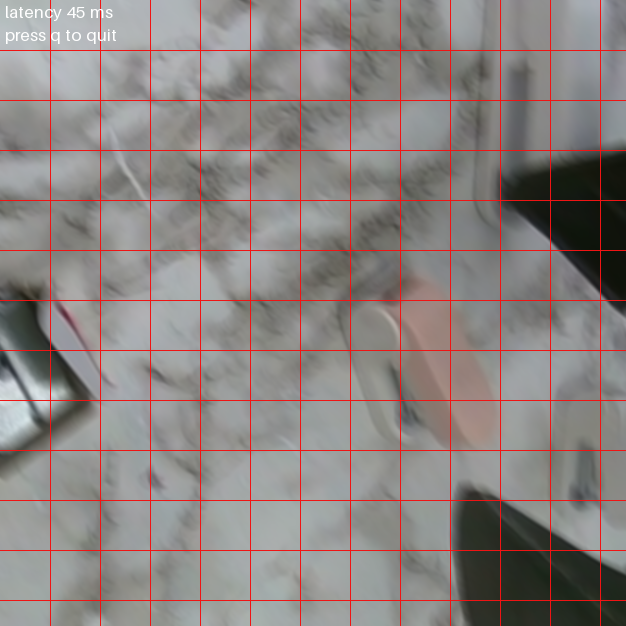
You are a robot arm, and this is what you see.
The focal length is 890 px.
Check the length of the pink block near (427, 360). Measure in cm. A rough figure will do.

Approximately 6 centimetres.

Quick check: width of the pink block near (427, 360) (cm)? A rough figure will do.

Approximately 4 centimetres.

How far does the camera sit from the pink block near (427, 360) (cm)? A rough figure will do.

Approximately 30 centimetres.

